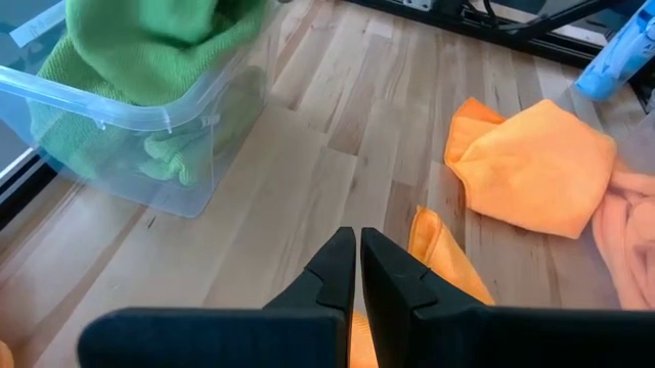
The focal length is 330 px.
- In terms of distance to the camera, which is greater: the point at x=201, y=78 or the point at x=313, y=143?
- The point at x=313, y=143
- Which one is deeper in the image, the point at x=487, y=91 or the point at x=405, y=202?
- The point at x=487, y=91
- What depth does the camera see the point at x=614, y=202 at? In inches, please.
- 13.2 inches
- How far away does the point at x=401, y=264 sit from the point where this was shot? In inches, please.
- 3.0 inches
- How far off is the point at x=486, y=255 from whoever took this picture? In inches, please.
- 13.4 inches
